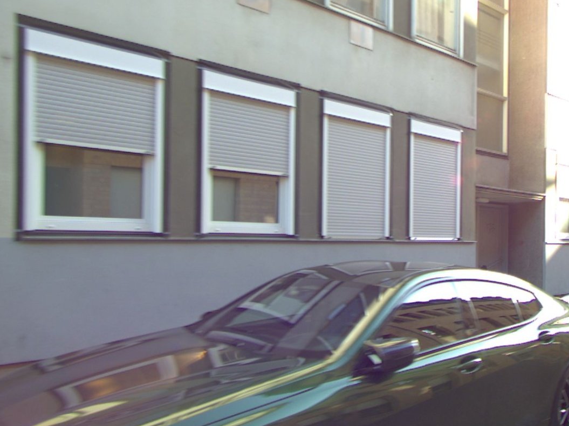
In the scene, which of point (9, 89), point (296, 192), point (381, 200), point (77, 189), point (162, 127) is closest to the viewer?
point (9, 89)

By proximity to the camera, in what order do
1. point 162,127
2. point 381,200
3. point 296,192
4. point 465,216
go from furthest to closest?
point 465,216 > point 381,200 > point 296,192 > point 162,127

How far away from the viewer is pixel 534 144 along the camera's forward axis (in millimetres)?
9953

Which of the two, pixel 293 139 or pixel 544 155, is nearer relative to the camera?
pixel 293 139

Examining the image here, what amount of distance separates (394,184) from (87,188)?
397cm

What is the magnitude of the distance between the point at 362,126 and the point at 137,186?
305 cm

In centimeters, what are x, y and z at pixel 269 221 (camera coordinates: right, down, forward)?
(-17, 10, 608)

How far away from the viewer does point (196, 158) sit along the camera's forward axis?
5419mm

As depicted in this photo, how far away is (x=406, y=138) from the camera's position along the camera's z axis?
731cm

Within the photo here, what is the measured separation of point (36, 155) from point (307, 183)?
286cm

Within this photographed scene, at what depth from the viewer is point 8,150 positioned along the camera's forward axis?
4440 millimetres

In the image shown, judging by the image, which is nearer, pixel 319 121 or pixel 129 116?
pixel 129 116

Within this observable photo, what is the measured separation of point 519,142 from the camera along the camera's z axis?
10.2 meters

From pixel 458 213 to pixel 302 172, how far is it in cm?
311

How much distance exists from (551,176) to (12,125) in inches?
351

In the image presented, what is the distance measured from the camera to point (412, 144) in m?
7.33

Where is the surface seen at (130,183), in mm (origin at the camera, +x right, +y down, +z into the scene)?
(-1435, -256, 5129)

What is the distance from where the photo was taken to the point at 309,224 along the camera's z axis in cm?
629

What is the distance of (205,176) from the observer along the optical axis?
18.1ft

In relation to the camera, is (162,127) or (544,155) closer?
(162,127)

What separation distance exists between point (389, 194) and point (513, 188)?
3174mm

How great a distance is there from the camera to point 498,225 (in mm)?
10160

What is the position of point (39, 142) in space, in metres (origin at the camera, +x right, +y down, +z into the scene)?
(-2.05, -0.56, 4.66)
